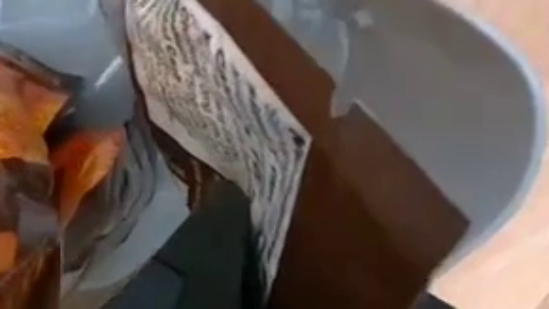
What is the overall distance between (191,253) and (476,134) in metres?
0.065

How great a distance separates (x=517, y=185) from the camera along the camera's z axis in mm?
108

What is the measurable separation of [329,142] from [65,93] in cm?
10.8

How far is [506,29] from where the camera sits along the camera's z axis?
7.24 inches

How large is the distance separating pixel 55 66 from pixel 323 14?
0.251ft

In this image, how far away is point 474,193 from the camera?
116 mm

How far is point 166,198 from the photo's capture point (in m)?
0.182

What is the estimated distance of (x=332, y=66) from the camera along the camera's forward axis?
6.98 inches

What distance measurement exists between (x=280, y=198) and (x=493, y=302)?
0.528ft

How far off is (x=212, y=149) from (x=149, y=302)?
0.137ft

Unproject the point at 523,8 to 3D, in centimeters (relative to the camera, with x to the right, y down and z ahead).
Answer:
(7.0, -4.2, 18.2)

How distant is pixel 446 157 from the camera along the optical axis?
12.6 cm

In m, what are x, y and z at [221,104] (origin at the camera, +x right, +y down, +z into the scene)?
(-0.008, -0.008, 0.093)

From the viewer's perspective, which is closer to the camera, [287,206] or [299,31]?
[287,206]

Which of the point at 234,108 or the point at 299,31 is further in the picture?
the point at 299,31

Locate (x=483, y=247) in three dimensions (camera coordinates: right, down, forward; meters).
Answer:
(0.066, 0.029, 0.208)

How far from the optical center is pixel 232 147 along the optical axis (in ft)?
0.309

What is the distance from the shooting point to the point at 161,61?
0.353 feet

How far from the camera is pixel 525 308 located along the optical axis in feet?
0.720
